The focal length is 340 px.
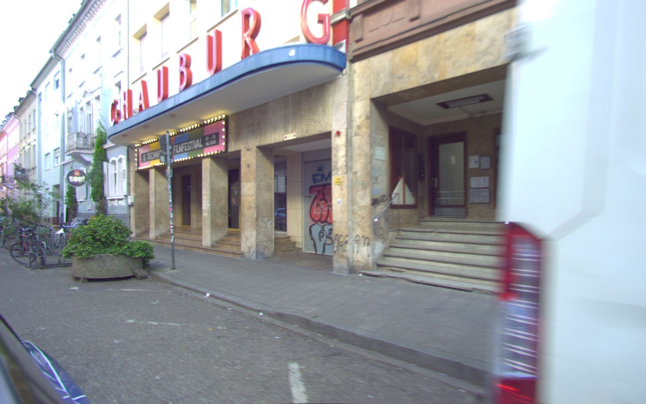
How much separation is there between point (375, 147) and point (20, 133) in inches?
1809

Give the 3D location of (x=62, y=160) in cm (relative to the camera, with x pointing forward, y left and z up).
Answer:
(2388, 1816, 279)

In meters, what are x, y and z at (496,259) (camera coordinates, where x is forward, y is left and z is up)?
(5.74, -3.04, -0.97)

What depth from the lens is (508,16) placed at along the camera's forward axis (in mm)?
1038

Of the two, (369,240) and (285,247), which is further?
(285,247)

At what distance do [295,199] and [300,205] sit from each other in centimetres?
27

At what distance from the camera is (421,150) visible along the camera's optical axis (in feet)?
29.4

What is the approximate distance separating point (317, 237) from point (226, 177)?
3578 mm

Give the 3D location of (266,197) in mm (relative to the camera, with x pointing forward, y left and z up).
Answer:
(9067, 1395, 87)

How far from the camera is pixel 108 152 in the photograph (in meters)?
17.2

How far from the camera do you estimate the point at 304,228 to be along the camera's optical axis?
9.99 meters

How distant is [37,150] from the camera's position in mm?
30049

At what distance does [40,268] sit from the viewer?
8804 millimetres

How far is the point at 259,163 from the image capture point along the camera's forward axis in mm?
8912

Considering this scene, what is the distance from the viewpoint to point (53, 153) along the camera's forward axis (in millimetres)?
25760

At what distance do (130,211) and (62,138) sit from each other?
14046 mm

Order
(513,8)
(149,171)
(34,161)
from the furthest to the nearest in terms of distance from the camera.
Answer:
1. (34,161)
2. (149,171)
3. (513,8)

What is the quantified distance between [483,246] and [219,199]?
300 inches

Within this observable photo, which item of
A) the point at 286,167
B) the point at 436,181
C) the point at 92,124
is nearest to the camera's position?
the point at 436,181

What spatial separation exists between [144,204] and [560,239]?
15025 mm

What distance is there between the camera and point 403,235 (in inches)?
293

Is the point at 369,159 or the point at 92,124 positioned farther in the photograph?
the point at 92,124

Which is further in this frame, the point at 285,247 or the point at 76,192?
the point at 76,192
